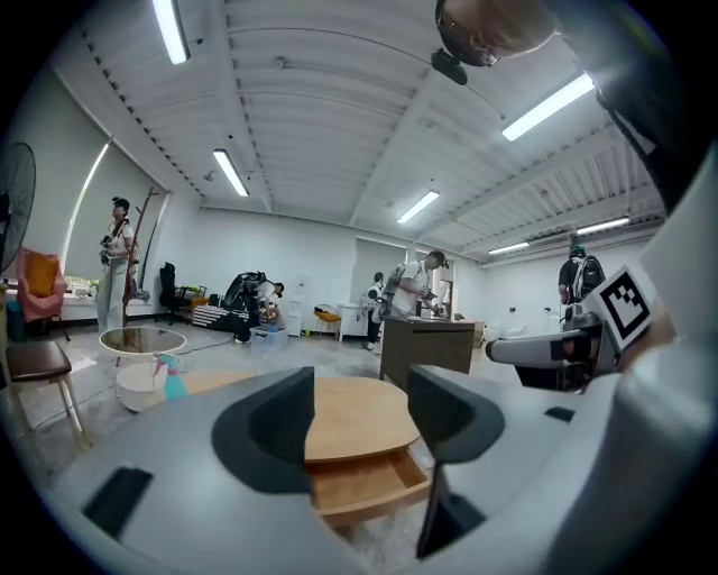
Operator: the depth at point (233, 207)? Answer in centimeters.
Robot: The depth is 314.2 cm.
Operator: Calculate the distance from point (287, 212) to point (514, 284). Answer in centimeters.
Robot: About 663.4 cm, straight-line.
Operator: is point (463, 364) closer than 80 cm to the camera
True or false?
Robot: false
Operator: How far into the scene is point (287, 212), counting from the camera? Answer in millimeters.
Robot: Somewhere near 3487 mm.
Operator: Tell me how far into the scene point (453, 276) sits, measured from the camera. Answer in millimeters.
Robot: Point (453, 276) sits about 5007 mm away.
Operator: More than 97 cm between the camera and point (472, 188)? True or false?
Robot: true
